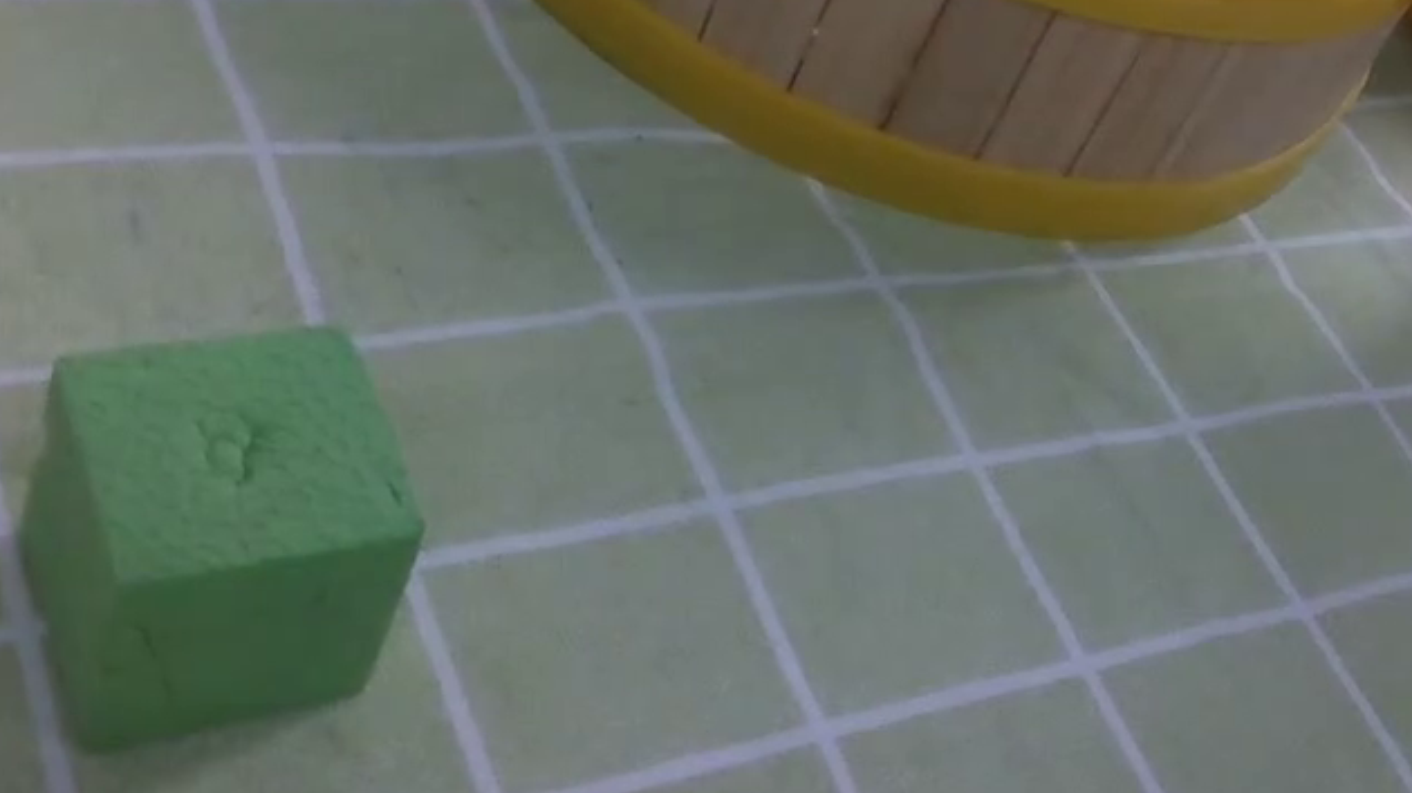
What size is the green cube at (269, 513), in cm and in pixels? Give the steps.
True size ≈ 4.8 cm
Endpoints: (24, 567), (407, 483)
Size in pixels = sqrt((407 - 24)^2 + (567 - 483)^2) = 392 px
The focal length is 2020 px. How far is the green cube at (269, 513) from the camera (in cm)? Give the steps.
Depth = focal length * true size / size in pixels = 2020 * 4.8 / 392 = 24.7 cm
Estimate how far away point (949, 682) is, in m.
0.30
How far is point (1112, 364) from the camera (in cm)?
36.1
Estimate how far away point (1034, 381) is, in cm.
35.0
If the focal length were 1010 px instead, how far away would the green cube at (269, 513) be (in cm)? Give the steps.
Depth = focal length * true size / size in pixels = 1010 * 4.8 / 392 = 12.4 cm
